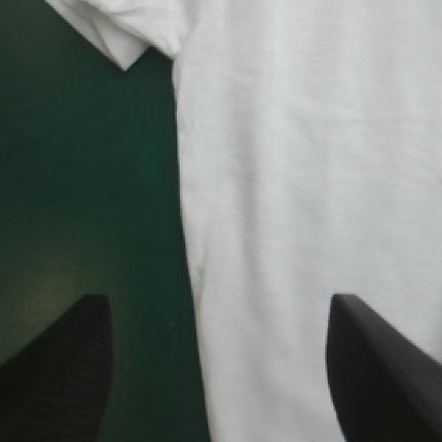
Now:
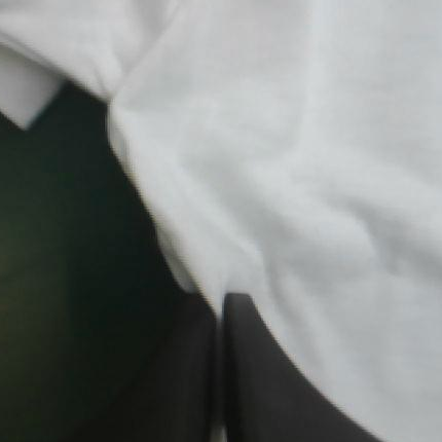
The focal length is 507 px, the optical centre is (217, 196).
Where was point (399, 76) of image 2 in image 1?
[347, 39]
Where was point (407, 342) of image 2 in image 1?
[346, 198]
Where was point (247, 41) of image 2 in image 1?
[254, 16]
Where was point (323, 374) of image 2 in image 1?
[291, 213]
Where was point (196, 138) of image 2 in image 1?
[221, 68]
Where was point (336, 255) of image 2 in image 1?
[302, 140]
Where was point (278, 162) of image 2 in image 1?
[269, 84]
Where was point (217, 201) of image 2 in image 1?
[231, 105]
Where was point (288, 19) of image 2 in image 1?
[279, 4]
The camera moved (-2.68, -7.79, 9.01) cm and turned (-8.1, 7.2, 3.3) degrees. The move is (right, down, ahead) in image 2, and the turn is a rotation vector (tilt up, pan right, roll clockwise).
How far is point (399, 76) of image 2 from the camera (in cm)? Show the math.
In image 1: (347, 39)
Lens distortion: small
Without the rotation = (347, 39) rotated by (8.1, -7.2, -3.3) degrees = (275, -45)
Shift in x = 275 − 399 = -124 px
Pixels from centre = 275 − 217 = 58 px
Depth = (focal length × move right − pixels from centre × move ahead) / shift = (507 × (-2.68) − 58 × 9.01) / (-124) = (-1358.76 − 522.58) / (-124) = -1881.34 / (-124) = 15.2 cm
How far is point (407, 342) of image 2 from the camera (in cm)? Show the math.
In image 1: (346, 198)
Lens distortion: small
Without the rotation = (346, 198) rotated by (8.1, -7.2, -3.3) degrees = (279, 121)
Shift in y = 121 − 342 = -221 px
Pixels from centre = 121 − 196 = -75 px
Depth = (focal length × move down − pixels from centre × move ahead) / shift = (507 × (-7.79) − (-75) × 9.01) / (-221) = (-3949.53 − (-675.75)) / (-221) = -3273.78 / (-221) = 14.8 cm
